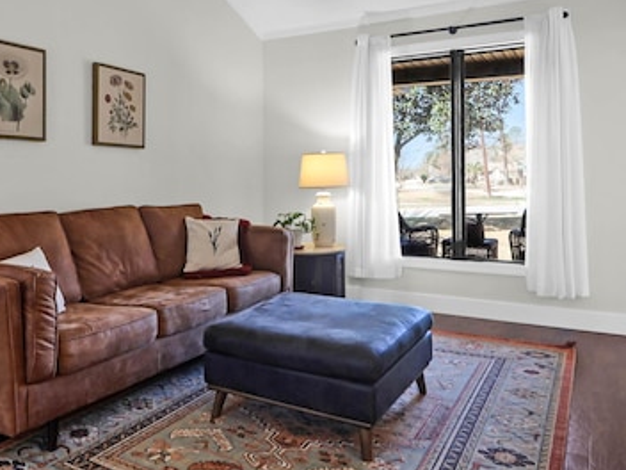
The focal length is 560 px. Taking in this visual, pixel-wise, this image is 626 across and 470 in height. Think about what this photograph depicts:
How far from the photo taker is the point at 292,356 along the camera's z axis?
2313 mm

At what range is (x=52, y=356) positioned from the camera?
2180 mm

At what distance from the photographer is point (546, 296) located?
4182mm

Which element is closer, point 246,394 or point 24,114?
point 246,394

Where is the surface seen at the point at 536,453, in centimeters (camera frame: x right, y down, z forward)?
(87, 84, 232)

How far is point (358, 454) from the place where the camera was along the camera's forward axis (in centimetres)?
226

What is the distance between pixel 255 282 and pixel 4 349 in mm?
1631

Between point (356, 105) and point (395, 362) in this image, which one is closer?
point (395, 362)

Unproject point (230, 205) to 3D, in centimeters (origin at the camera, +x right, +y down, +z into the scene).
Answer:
(-73, -27, 487)

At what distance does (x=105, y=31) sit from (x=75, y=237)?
55.9 inches

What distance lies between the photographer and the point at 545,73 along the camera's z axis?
4.01 m

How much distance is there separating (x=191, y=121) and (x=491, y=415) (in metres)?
3.01

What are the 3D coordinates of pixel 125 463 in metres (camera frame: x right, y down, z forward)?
(-0.72, 0.86, 2.17)

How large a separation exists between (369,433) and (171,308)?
3.91 ft

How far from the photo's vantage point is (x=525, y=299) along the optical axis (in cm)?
435

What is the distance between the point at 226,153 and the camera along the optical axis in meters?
4.79

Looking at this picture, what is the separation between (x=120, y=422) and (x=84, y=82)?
2.12 meters

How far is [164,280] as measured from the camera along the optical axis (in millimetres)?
3614

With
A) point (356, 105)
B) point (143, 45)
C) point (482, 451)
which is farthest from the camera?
point (356, 105)

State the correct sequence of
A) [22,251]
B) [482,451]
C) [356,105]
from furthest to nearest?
[356,105], [22,251], [482,451]

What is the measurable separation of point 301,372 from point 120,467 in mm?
767

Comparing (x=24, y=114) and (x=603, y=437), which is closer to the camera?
(x=603, y=437)

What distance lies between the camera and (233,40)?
15.7ft
